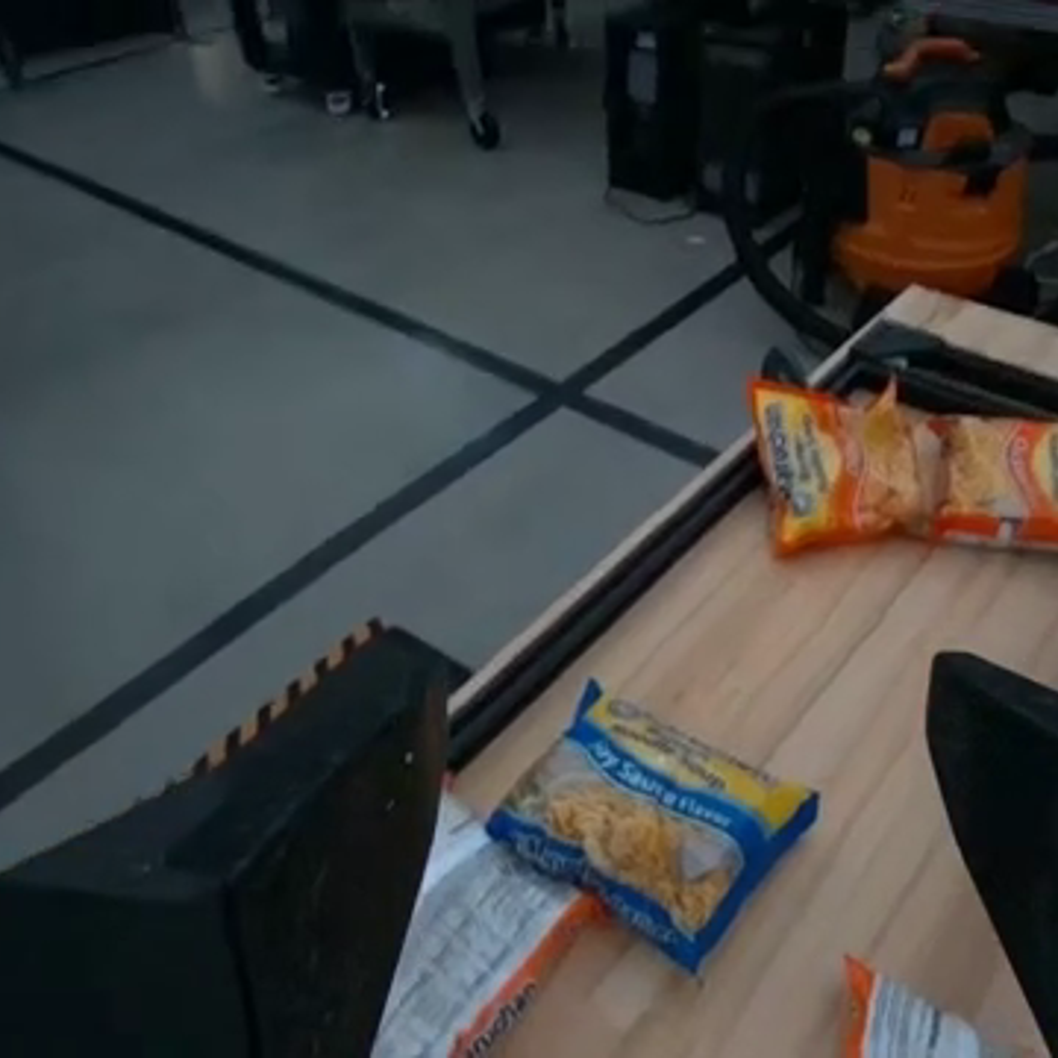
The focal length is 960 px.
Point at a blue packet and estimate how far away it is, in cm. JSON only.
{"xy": [656, 824], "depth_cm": 44.4}
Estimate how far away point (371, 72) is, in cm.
374.0
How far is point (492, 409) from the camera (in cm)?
230.1
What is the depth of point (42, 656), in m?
1.742
